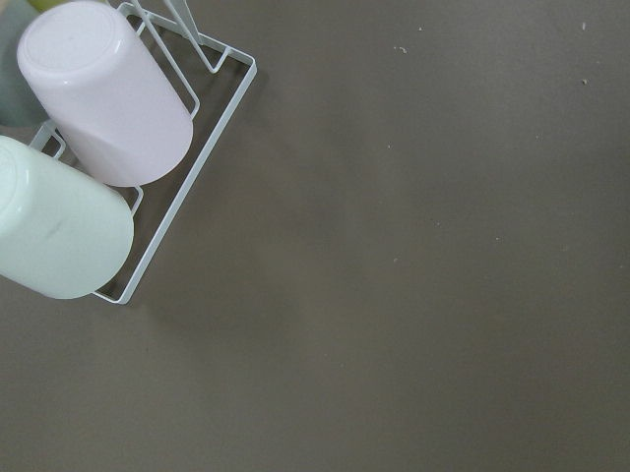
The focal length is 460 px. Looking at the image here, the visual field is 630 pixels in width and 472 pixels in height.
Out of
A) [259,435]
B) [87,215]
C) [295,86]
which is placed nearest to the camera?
[87,215]

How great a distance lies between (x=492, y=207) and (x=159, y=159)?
0.850 feet

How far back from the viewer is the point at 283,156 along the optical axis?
0.384 metres

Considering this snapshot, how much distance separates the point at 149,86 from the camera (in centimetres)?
25.0

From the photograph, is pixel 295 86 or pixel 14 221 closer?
pixel 14 221

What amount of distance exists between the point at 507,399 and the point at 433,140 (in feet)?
0.702

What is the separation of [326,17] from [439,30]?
0.102 m

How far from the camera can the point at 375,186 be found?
379 mm

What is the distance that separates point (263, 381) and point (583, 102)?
1.166 ft

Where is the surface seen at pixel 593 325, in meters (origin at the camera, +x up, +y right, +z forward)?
(-0.068, 0.216, 0.355)

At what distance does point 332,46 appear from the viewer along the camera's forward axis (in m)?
0.405

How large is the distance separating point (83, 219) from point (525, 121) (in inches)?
13.70

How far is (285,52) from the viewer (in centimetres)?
40.4

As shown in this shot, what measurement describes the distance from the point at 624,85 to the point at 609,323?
0.684 ft

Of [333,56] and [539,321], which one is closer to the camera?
[539,321]

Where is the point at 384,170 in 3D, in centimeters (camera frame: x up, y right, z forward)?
(5.7, 5.7, 38.1)

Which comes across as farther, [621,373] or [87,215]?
[621,373]

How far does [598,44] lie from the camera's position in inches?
15.96

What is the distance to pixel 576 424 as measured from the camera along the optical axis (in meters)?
0.341

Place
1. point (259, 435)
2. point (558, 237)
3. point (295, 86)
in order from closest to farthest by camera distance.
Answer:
point (259, 435) → point (558, 237) → point (295, 86)

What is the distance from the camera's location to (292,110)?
39.2 centimetres

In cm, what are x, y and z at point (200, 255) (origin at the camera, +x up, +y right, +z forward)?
(-1.3, -9.2, 36.7)

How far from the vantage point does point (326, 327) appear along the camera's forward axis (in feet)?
1.165
